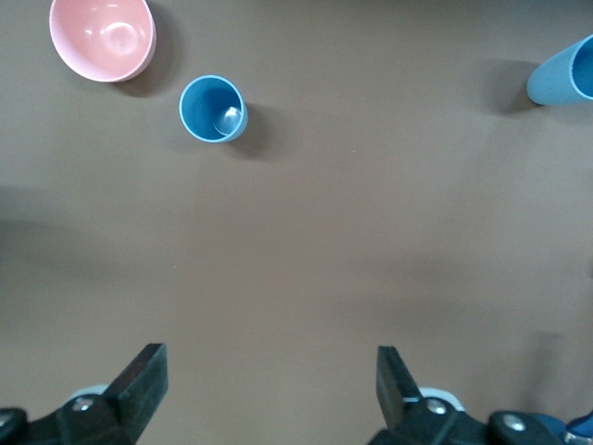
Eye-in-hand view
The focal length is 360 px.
In this image, the depth of the table at pixel column 269, row 380 is roughly 61 cm.
As the crow flies, the spot at pixel column 155, row 40 to the table at pixel column 269, row 380 is 55 cm.
In the depth comparison of the spot at pixel column 97, row 196 and the spot at pixel column 155, row 40, the closer one is the spot at pixel column 155, row 40.
Between the spot at pixel column 84, row 188 and the spot at pixel column 245, row 272, the distance is 28 cm.
The segment joining the spot at pixel column 510, row 226 and the spot at pixel column 97, row 196 has a length of 65 cm.
Judging by eye, the spot at pixel column 172, row 240 is 57 cm from the camera.
The distance between the camera and the spot at pixel column 84, row 188 comes out to 56 cm.
